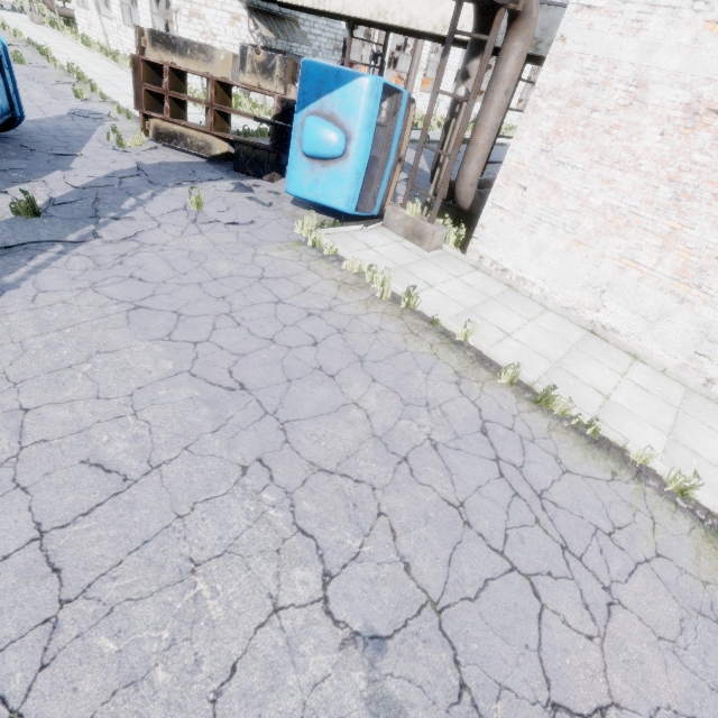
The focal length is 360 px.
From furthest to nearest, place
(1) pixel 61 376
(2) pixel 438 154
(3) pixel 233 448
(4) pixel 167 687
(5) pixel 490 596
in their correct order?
(2) pixel 438 154, (1) pixel 61 376, (3) pixel 233 448, (5) pixel 490 596, (4) pixel 167 687

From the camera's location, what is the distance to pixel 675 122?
19.9ft

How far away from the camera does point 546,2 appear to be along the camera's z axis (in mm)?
9758

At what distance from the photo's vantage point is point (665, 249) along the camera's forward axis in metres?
6.73

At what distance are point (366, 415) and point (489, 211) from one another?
6649mm

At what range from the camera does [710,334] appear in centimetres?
670

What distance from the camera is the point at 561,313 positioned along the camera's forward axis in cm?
825

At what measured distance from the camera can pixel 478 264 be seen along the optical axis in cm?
928

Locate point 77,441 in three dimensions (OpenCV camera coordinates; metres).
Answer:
(-3.00, 0.88, 3.84)

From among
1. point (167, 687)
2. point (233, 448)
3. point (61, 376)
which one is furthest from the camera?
point (61, 376)

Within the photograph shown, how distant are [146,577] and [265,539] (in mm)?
1005

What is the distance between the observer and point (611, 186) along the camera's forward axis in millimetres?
6973

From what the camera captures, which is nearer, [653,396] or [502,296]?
[653,396]

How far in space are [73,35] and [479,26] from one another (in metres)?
32.5

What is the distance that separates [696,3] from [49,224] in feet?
37.8

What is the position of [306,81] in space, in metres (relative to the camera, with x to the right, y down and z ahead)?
(-1.14, -6.06, 7.84)

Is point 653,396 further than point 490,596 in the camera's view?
Yes

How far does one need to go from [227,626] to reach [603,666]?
11.0 feet

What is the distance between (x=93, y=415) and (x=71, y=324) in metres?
1.82

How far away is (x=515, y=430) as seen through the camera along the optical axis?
207 inches

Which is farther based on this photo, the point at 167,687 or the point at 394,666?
the point at 394,666

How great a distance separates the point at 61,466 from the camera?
3611 millimetres

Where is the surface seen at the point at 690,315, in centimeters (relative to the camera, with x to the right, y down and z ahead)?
(628, -82, 680)
